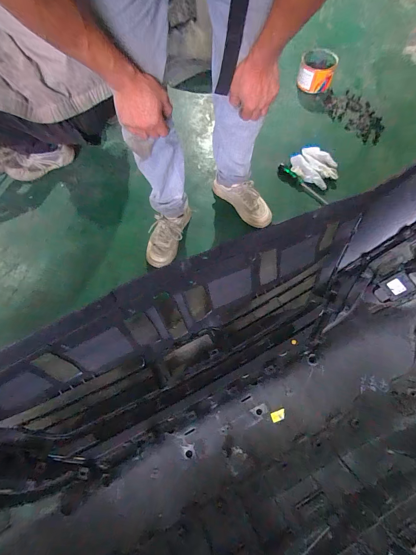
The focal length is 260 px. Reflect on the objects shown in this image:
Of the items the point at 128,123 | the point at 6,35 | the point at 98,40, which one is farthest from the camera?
the point at 6,35

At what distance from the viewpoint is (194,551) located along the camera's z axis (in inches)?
24.32

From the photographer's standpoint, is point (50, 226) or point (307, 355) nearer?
point (307, 355)

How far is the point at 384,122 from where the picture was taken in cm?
119.2

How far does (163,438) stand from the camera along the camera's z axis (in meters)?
0.721

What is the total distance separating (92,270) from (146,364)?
39.2cm

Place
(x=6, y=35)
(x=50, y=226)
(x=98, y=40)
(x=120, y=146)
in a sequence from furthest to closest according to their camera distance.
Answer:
(x=120, y=146), (x=50, y=226), (x=6, y=35), (x=98, y=40)

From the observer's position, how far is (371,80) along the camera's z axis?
131.6 centimetres

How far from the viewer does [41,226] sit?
1.000 m

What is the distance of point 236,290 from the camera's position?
29.39 inches

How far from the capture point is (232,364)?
2.580ft

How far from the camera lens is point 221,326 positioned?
81.4 centimetres

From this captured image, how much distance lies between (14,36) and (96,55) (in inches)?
20.17

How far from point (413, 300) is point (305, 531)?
0.634 meters

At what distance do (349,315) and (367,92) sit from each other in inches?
45.77

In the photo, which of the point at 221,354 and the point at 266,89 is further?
the point at 221,354

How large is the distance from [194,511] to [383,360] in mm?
646

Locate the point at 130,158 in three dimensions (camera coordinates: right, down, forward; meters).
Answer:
(-0.325, -0.498, 1.106)

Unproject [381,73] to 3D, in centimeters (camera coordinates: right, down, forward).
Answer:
(88.1, -103.9, 134.2)

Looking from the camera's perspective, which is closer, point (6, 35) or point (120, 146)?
point (6, 35)

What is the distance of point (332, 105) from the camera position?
1239 millimetres

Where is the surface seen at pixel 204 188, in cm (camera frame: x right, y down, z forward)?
(-1.6, -35.8, 106.5)

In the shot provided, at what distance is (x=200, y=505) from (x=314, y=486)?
0.969 ft
